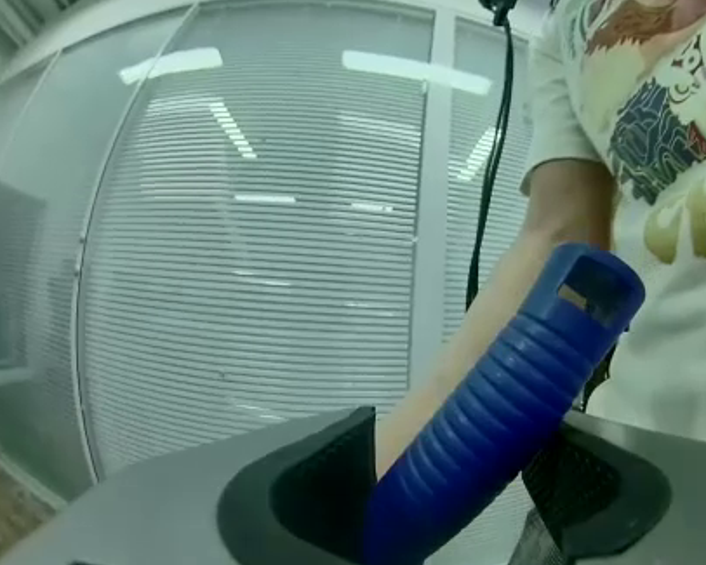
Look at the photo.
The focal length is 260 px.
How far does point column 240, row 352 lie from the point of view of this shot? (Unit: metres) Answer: Maybe 0.751m.
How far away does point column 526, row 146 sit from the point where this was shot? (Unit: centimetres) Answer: Roughly 74.7cm.
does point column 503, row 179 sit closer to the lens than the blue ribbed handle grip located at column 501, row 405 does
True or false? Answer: False
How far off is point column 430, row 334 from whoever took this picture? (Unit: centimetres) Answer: 71.6cm, roughly.
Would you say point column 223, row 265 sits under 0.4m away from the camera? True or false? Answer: False
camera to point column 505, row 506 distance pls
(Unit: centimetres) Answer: Roughly 61.7cm.
